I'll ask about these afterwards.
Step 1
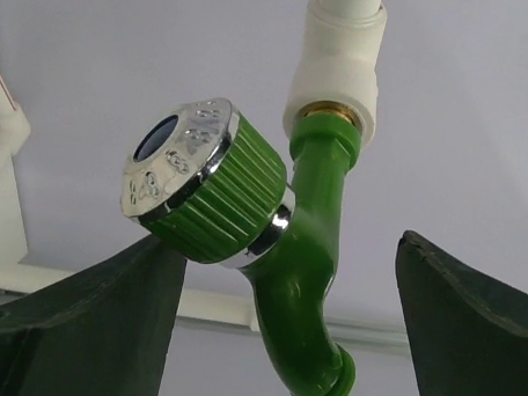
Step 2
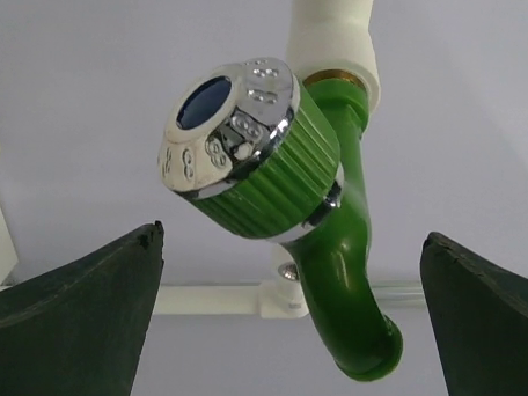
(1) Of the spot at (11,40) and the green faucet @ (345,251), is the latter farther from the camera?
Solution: No.
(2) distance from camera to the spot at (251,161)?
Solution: 9.8 cm.
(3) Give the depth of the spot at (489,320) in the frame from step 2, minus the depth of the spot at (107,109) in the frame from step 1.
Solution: -48.1 cm.
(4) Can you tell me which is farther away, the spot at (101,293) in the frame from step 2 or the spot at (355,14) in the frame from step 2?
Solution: The spot at (355,14) in the frame from step 2.
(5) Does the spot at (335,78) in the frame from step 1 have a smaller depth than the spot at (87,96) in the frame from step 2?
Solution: Yes.
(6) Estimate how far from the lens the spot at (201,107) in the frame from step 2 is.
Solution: 10.9 cm.
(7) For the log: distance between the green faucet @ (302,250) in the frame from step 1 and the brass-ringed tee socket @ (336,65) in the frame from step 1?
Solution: 8.1 cm.
